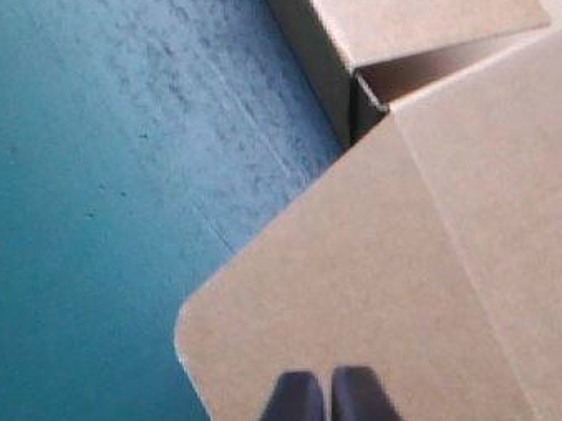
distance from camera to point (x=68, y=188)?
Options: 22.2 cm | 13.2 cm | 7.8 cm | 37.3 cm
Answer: 37.3 cm
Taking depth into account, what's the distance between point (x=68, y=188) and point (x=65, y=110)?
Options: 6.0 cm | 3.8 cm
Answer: 3.8 cm
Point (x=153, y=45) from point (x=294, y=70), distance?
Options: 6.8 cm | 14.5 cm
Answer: 6.8 cm
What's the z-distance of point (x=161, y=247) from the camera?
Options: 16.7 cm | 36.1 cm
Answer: 36.1 cm
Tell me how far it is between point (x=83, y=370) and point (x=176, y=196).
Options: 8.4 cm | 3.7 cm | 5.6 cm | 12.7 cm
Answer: 8.4 cm
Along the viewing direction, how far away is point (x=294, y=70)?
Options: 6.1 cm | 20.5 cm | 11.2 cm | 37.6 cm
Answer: 37.6 cm
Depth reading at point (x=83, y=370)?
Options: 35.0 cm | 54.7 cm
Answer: 35.0 cm
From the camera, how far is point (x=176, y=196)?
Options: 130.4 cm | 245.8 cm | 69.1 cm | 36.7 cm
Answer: 36.7 cm
